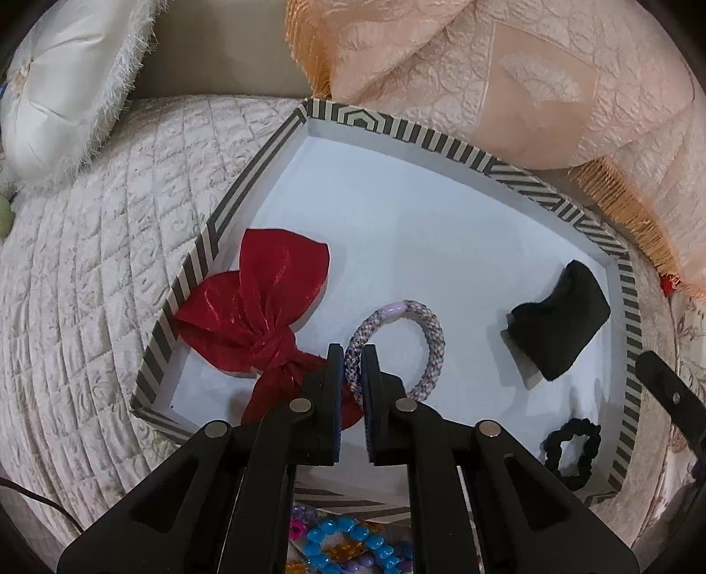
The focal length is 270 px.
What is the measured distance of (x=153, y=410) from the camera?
0.100 meters

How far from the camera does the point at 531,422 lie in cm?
13.2

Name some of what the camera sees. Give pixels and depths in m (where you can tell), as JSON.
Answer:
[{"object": "black folded pouch", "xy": [561, 318], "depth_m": 0.129}, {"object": "red bow", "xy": [265, 305], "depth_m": 0.123}, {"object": "black scrunchie", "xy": [572, 451]}, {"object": "striped-rim tray", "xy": [283, 133], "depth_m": 0.155}, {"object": "white round cushion", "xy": [58, 88]}, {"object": "peach fringed bedspread", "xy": [508, 66]}]

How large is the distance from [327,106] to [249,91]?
0.175 m

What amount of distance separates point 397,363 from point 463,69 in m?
0.239

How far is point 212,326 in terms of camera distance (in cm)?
10.8

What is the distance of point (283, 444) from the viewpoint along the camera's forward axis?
0.202ft

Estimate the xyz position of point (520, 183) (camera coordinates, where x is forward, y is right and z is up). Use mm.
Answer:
(170, 133, 83)

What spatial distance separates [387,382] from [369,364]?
0.012 metres

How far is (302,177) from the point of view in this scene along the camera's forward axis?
178 mm

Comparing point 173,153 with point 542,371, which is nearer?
point 542,371

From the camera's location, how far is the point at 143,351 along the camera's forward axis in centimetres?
12.9

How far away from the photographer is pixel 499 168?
168mm

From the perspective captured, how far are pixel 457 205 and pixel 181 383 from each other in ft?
0.700

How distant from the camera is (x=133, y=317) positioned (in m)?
0.135

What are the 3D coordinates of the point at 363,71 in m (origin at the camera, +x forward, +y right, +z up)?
(0.180, 0.012, 0.188)

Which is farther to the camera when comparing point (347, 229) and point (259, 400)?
point (347, 229)
